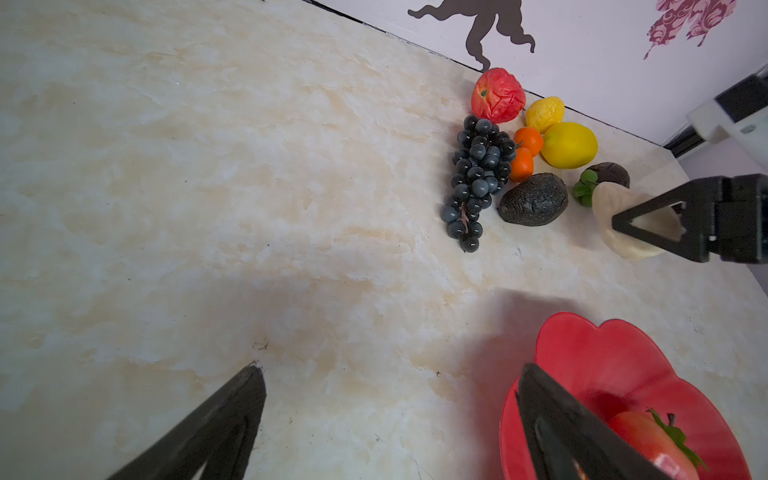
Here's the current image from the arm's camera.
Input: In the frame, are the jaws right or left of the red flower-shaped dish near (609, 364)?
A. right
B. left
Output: B
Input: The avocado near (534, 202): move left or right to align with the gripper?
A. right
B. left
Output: B
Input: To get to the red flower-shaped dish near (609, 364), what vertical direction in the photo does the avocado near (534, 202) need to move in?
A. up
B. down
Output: B
